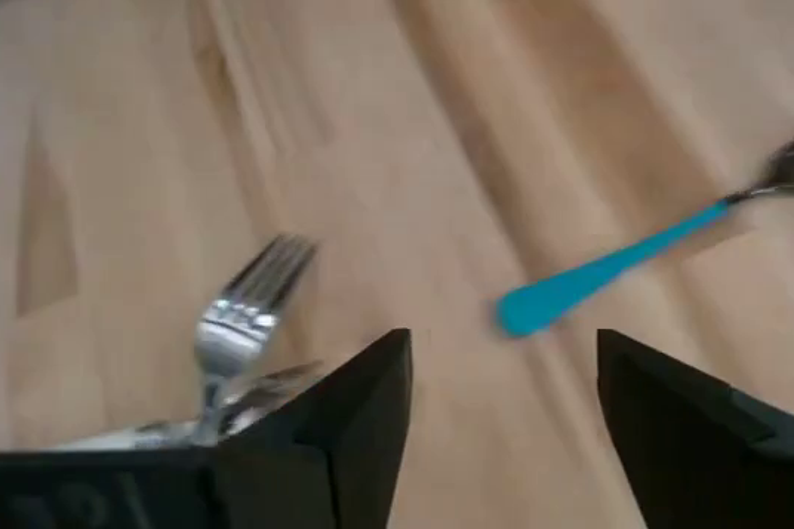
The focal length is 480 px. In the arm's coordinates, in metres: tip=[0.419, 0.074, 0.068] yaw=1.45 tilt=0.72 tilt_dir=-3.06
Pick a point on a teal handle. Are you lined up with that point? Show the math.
Teal handle: pixel (532, 307)
Going straight down, the gripper lands at: (525, 382)
Offset right in the picture ≈ 0.004 m
Offset up in the picture ≈ 0.028 m
Picture right, in the arm's axes = (cos(yaw), sin(yaw)) = (cos(1.45), sin(1.45)) = (0.121, 0.993)
Picture up, in the arm's axes = (-sin(yaw), cos(yaw)) = (-0.993, 0.121)
Move = offset right × picture right + offset up × picture up = 0.004 × (0.121, 0.993) + 0.028 × (-0.993, 0.121) = (-0.027, 0.007) m
Target = tip + move = (0.419, 0.074) + (-0.027, 0.007) = (0.392, 0.081) m
Length of the move = √((-0.027)² + 0.007²) = 0.028 m
Lined up (within 0.02 m)? 0.028 ≥ 0.02, so no
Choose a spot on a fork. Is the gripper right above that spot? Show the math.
Fork: pixel (239, 320)
Going straight down, the gripper lands at: (525, 382)
Offset right in the picture ≈ -0.109 m
Offset up in the picture ≈ 0.023 m
Picture right, in the arm's axes = (cos(yaw), sin(yaw)) = (cos(1.45), sin(1.45)) = (0.121, 0.993)
Picture up, in the arm's axes = (-sin(yaw), cos(yaw)) = (-0.993, 0.121)
Move = offset right × picture right + offset up × picture up = -0.109 × (0.121, 0.993) + 0.023 × (-0.993, 0.121) = (-0.036, -0.105) m
Target = tip + move = (0.419, 0.074) + (-0.036, -0.105) = (0.383, -0.031) m
Length of the move = √((-0.036)² + (-0.105)²) = 0.111 m
Lined up (within 0.02 m)? 0.111 ≥ 0.02, so no
